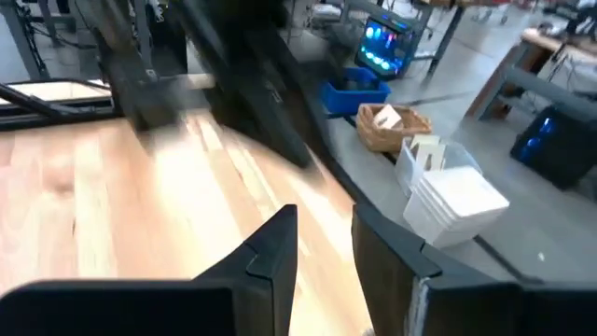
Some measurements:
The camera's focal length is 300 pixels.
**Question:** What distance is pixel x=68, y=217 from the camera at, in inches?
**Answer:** ~19.2 inches.

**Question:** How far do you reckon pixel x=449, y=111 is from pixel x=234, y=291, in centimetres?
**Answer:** ~339.1 centimetres.

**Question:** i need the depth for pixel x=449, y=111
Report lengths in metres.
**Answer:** ~3.016 metres.

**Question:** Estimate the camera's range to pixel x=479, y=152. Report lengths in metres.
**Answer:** ~2.543 metres.

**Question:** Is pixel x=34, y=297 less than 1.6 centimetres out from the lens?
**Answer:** No.

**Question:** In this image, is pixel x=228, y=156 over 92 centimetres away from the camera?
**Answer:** No.

